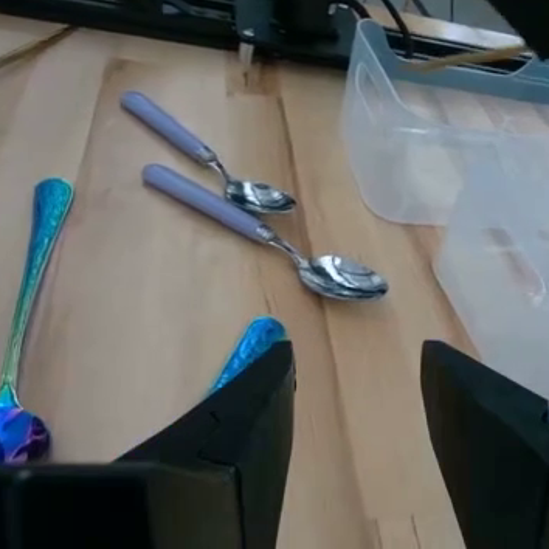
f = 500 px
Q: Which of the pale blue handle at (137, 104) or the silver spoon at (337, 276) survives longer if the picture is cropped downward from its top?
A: the silver spoon
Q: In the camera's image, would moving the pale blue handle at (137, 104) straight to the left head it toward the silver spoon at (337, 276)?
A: no
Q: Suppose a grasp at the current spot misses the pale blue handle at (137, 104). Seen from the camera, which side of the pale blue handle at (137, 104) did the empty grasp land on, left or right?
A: right
